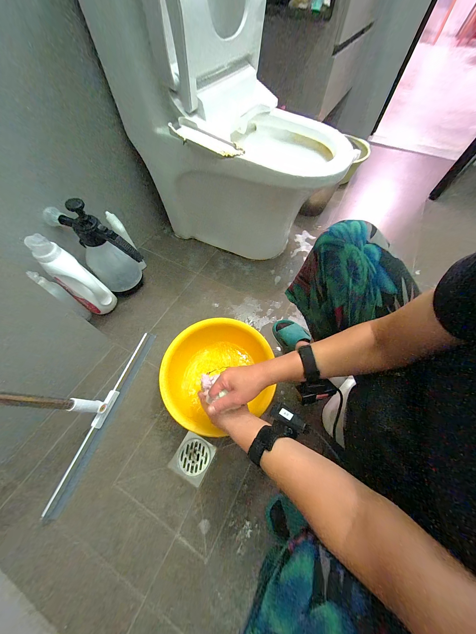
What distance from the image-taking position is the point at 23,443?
57.2 centimetres

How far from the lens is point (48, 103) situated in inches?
22.14

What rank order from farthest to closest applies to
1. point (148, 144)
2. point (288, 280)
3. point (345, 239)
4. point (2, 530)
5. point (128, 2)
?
1. point (288, 280)
2. point (148, 144)
3. point (2, 530)
4. point (128, 2)
5. point (345, 239)

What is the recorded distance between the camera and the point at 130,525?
19.33 inches

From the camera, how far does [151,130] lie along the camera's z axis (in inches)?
23.79

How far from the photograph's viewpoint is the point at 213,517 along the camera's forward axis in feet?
1.648

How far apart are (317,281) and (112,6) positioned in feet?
2.322

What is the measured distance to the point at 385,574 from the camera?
19.1cm

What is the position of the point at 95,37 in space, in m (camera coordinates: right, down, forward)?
(-0.342, -0.671, 0.494)

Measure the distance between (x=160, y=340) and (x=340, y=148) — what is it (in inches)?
36.44

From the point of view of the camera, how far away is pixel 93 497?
507 millimetres

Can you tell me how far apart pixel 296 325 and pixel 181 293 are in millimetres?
456

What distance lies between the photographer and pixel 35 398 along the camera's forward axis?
400 mm

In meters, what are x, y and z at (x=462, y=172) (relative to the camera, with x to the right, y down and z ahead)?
(1.270, -0.815, 1.162)

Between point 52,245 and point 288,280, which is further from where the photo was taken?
point 288,280

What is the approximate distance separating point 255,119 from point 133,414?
103.3 cm

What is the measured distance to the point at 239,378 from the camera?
1.251 feet

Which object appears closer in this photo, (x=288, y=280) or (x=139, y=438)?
(x=139, y=438)

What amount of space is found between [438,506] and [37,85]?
3.800 feet

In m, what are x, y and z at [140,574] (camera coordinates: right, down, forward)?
(-0.212, 0.562, 0.449)

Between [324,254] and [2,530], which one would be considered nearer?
[324,254]

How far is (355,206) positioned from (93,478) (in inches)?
63.75

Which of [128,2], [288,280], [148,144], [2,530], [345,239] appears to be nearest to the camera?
[345,239]
